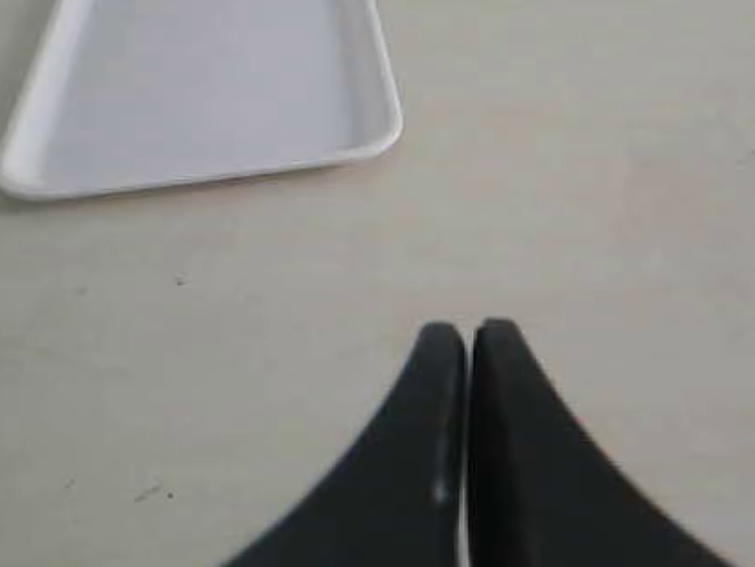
Tell me the sideways offset of the tray near (203, 70) relative to the end effector. I need it in mm.
Roughly 153 millimeters left for the tray near (203, 70).

How far in the gripper's pointing direction does the tray near (203, 70) lie beyond the fingertips in mm?
About 397 millimeters.

